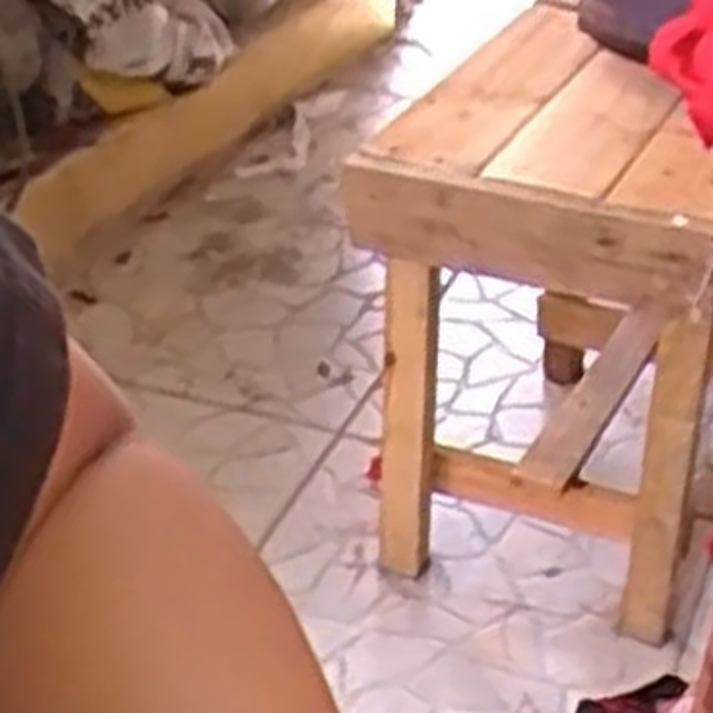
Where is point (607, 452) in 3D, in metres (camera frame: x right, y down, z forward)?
(0.277, 0.105, 1.606)

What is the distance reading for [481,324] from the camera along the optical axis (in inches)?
71.17

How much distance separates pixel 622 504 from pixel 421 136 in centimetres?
38.8

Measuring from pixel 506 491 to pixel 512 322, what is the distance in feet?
1.566

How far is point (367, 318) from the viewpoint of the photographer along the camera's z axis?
1.789 metres

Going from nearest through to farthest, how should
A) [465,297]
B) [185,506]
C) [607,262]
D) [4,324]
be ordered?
[4,324], [185,506], [607,262], [465,297]

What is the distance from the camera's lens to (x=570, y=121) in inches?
47.54

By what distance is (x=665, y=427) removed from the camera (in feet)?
3.998

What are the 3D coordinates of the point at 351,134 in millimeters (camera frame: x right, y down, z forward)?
(-4, -322, 2217)

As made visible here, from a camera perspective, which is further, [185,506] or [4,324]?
[185,506]

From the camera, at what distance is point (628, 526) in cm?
132.3

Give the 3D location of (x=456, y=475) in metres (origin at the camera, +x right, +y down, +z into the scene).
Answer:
(0.093, 0.111, 1.373)

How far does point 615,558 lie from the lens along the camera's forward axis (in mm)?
1373

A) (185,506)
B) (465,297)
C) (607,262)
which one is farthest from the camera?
(465,297)

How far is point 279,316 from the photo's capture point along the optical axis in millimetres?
1902

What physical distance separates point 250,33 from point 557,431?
1027 millimetres

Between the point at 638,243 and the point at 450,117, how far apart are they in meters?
0.221

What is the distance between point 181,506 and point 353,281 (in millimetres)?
1570

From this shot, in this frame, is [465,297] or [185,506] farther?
[465,297]

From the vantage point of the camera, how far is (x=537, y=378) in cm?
166.0

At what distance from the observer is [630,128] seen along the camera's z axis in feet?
3.855

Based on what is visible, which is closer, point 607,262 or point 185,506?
point 185,506

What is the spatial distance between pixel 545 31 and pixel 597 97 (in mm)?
186
